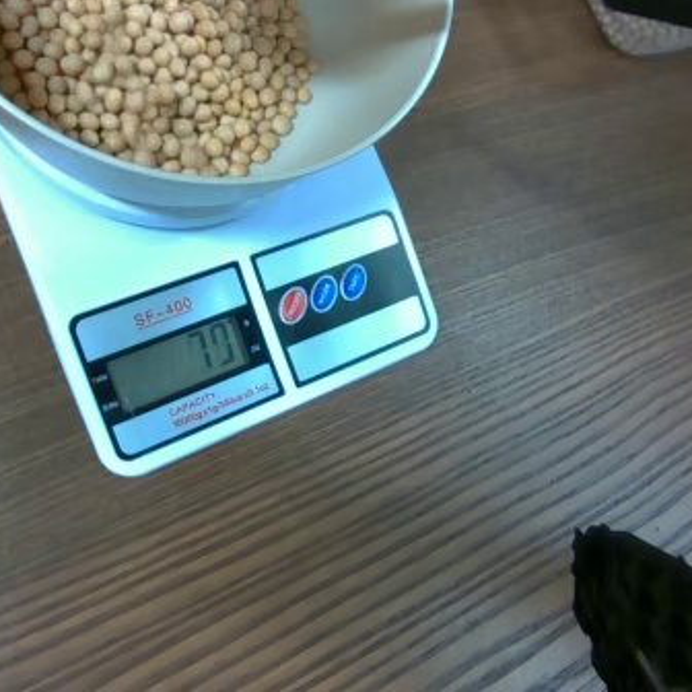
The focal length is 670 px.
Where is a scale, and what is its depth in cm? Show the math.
Pixel: (227, 309)
Edges: (34, 286), (377, 157)
Span in the image = sqrt((377 - 34)^2 + (286 - 157)^2) = 366 px
Actual span: about 15.0 cm
Distance from the camera = focal length * actual span / span in the image = 670 * 15.0 / 366 = 27.5 cm
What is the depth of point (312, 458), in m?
0.278
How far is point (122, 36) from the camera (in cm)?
22.0
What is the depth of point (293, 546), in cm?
26.9
